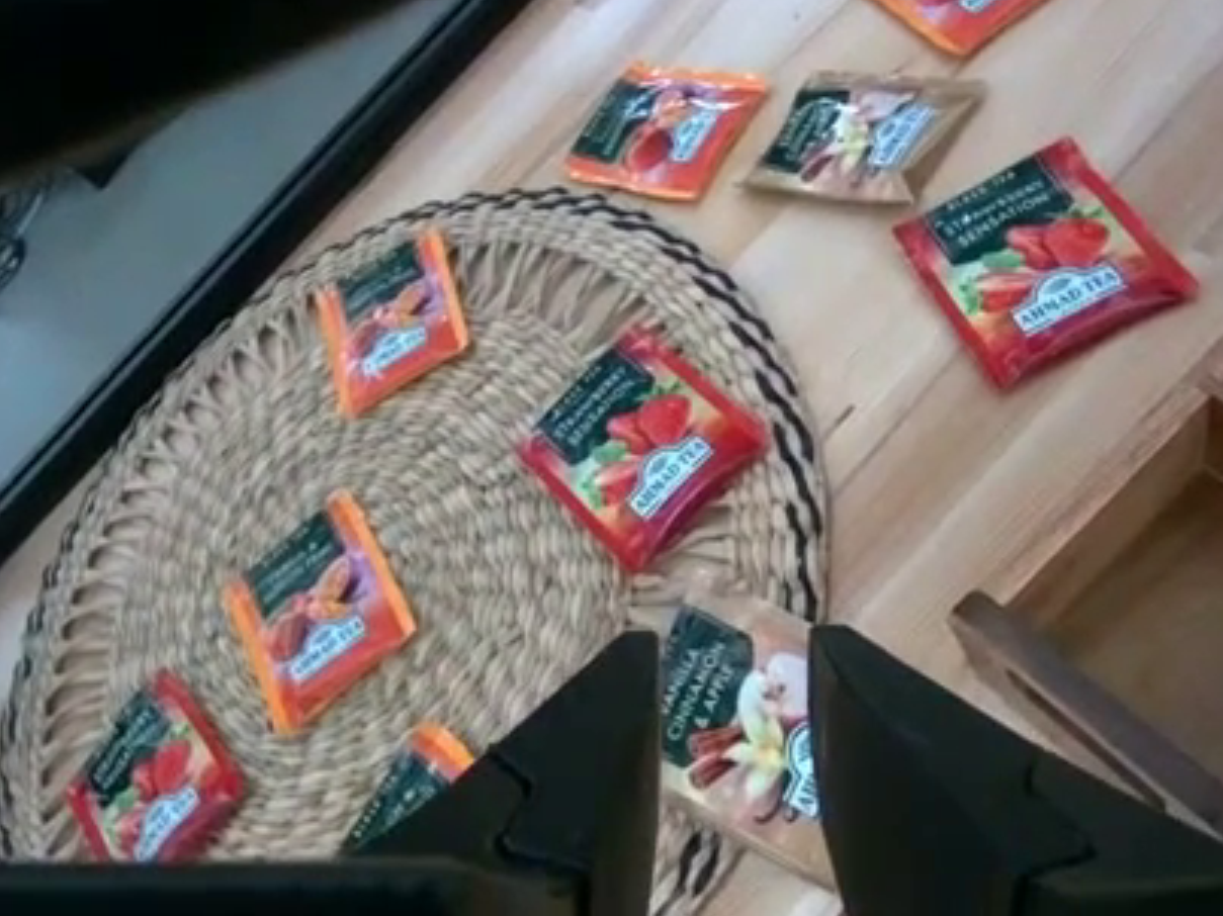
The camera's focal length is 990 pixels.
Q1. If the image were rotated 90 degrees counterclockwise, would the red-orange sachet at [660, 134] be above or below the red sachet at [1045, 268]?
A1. below

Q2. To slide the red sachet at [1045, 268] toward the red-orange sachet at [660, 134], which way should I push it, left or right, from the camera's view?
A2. left

